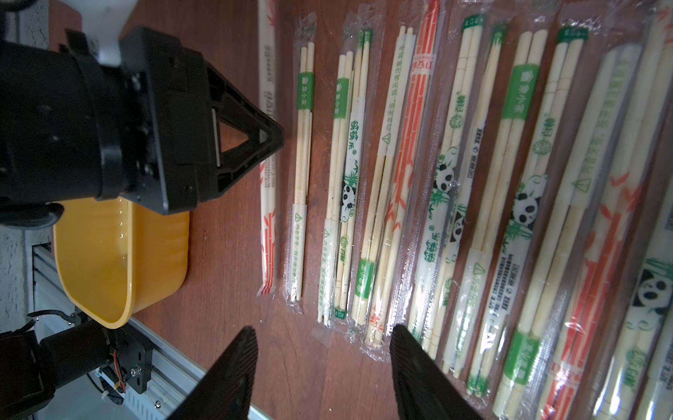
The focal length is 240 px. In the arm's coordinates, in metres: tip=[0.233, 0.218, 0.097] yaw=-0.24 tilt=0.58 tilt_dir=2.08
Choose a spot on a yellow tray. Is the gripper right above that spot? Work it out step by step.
Yellow tray: pixel (120, 247)
Going straight down, the gripper lands at: (376, 278)
Error right in the picture ≈ -0.349 m
Error up in the picture ≈ -0.011 m (measured parallel to the ground, though from here the point appears above the landing spot)
Picture right, in the arm's axes = (cos(yaw), sin(yaw)) = (cos(-0.24), sin(-0.24)) = (0.971, -0.238)
Picture up, in the arm's axes = (-sin(yaw), cos(yaw)) = (0.238, 0.971)
Move = error right × picture right + error up × picture up = -0.349 × (0.971, -0.238) + (-0.011) × (0.238, 0.971) = (-0.341, 0.072) m
Target = tip + move = (0.233, 0.218) + (-0.341, 0.072) = (-0.108, 0.290) m
Distance to move = √((-0.341)² + 0.072²) = 0.349 m
Lined up (within 0.02 m)? 0.349 ≥ 0.02, so no
